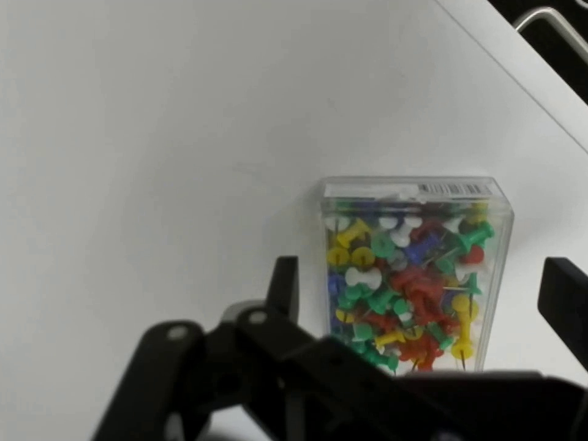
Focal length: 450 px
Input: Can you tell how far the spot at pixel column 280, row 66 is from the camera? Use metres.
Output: 0.156
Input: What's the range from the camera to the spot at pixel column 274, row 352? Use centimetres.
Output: 10.0
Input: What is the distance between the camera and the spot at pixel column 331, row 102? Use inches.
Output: 6.3
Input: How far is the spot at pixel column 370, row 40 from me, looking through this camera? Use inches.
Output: 5.8
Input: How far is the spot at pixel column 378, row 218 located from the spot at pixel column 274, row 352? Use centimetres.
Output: 7.9
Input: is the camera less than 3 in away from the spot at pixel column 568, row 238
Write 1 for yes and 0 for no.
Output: 0
